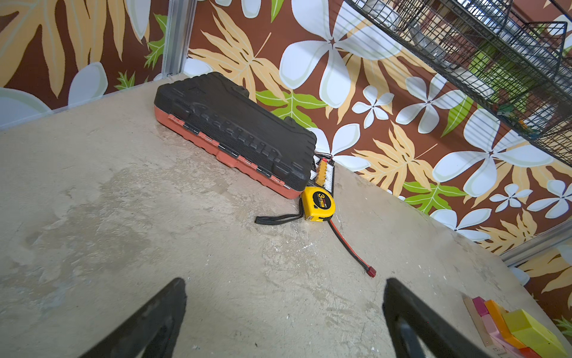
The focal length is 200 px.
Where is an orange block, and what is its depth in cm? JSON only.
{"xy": [495, 308], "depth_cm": 34.7}
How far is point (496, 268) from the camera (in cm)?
58.9
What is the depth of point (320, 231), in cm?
33.3
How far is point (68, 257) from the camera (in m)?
0.165
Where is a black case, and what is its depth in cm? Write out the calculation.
Location: (207, 101)
Edges: (174, 82), (311, 167)
Size in pixels = √((311 − 174)² + (167 − 82)²) = 161 px
Actual size ≈ 25.8 cm
Depth = focal length × actual size / size in pixels = 200 × 25.8 / 161 = 32.0 cm
